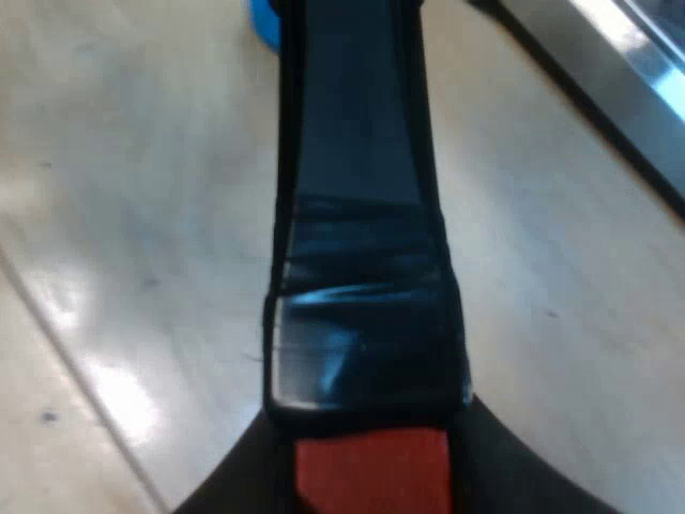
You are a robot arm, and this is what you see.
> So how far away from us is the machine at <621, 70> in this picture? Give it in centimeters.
approx. 25.7cm
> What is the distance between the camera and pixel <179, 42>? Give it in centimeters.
approx. 31.3cm
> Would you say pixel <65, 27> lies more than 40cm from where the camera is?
nope
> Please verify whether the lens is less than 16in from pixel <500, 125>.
yep
